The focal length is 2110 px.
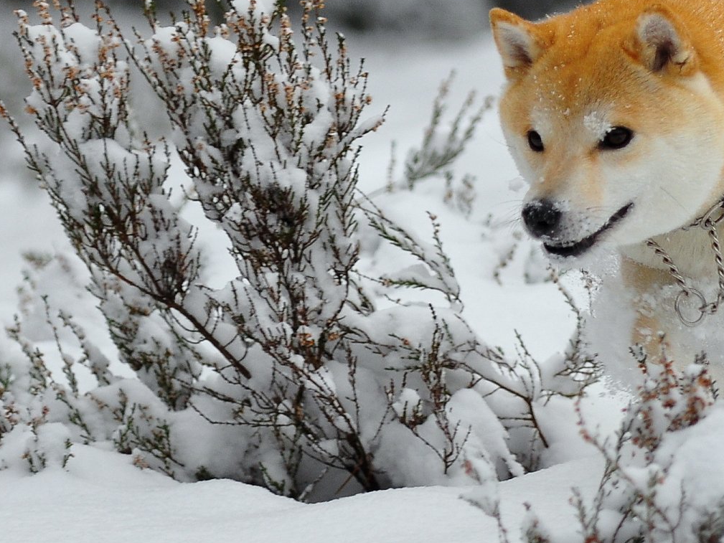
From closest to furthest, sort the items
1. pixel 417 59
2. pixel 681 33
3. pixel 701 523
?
1. pixel 701 523
2. pixel 681 33
3. pixel 417 59

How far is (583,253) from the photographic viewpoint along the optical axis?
5.08 meters

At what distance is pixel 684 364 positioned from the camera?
5.92m

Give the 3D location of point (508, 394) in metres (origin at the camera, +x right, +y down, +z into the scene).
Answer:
(0.42, 0.36, 6.09)

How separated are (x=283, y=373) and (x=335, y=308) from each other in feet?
0.77

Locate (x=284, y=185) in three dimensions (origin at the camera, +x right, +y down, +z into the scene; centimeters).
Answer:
(-19, -21, 512)

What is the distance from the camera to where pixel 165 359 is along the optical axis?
19.8ft

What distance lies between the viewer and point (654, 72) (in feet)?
17.0

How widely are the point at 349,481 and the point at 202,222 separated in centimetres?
569

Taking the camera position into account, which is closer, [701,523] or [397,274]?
[701,523]

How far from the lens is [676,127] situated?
16.7 ft

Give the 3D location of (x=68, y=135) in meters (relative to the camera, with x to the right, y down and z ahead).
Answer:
(-0.71, -0.33, 5.16)

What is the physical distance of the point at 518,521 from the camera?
4.22m

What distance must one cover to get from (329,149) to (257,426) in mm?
850

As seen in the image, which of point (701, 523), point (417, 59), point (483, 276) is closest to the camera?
point (701, 523)

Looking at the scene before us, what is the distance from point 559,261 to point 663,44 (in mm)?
583

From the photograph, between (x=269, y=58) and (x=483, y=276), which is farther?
(x=483, y=276)

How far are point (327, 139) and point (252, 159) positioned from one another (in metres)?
0.19

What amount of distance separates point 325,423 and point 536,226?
99cm

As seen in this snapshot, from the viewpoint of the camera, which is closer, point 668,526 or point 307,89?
point 668,526

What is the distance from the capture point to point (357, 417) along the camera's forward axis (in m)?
5.61

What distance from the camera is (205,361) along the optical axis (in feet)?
19.6

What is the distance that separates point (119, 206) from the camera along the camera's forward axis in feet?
17.1
